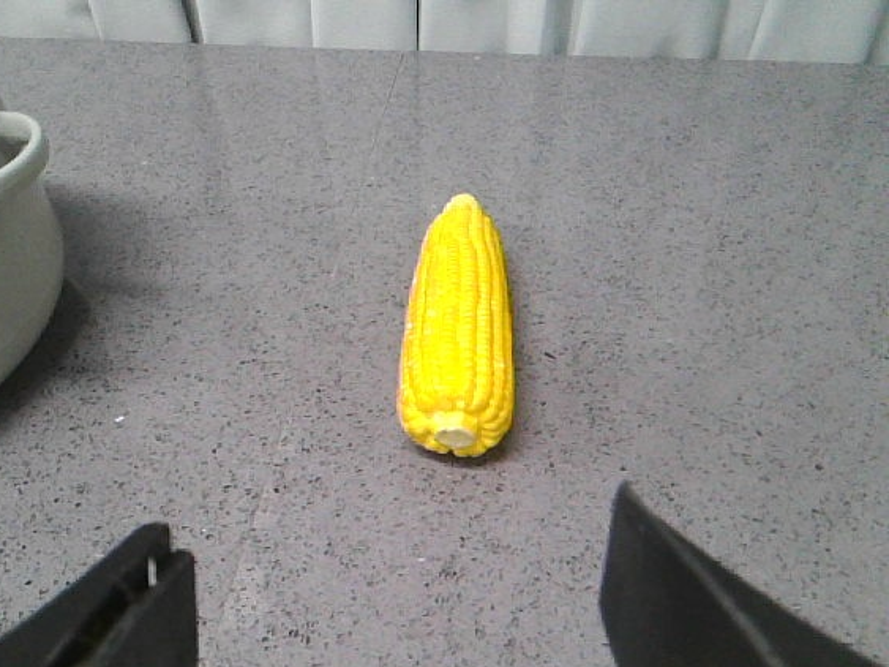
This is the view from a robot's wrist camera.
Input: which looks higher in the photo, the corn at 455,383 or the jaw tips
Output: the corn at 455,383
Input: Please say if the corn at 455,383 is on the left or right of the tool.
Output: right
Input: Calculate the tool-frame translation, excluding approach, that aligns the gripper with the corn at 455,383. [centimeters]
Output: right by 2.8, then down by 5.2
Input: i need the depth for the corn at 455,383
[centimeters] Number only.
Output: 32.5
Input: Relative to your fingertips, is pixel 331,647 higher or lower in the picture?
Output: lower
